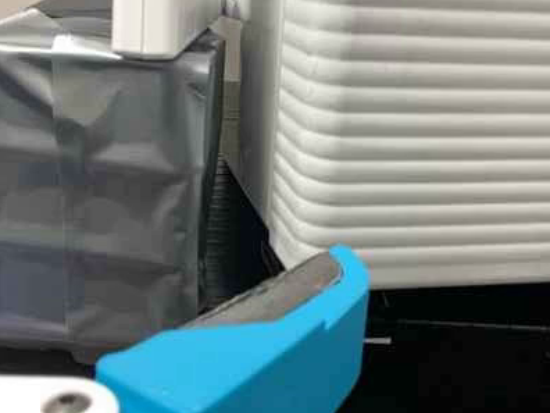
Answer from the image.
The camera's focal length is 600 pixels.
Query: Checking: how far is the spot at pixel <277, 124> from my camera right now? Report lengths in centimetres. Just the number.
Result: 21.3
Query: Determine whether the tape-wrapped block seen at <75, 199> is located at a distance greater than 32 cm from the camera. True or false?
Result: false
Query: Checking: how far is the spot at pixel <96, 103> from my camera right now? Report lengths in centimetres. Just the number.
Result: 19.5
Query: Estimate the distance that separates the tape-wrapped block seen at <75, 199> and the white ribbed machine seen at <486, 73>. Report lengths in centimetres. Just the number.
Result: 14.0
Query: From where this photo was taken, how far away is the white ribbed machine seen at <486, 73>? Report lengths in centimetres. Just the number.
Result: 18.1
